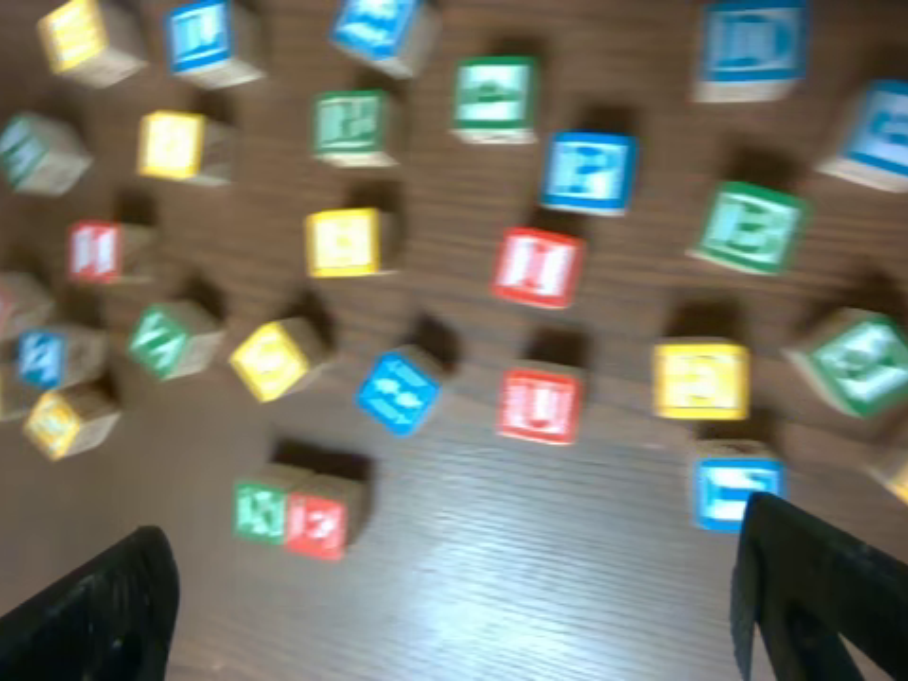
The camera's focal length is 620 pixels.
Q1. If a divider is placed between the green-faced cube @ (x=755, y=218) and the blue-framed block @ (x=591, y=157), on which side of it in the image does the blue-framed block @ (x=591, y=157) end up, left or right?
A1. Left

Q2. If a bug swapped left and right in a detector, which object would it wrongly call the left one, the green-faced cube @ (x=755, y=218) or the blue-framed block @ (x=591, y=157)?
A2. The green-faced cube

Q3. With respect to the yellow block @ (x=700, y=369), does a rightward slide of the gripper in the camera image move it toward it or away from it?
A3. Toward it

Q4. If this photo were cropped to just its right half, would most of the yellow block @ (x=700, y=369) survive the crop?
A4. Yes

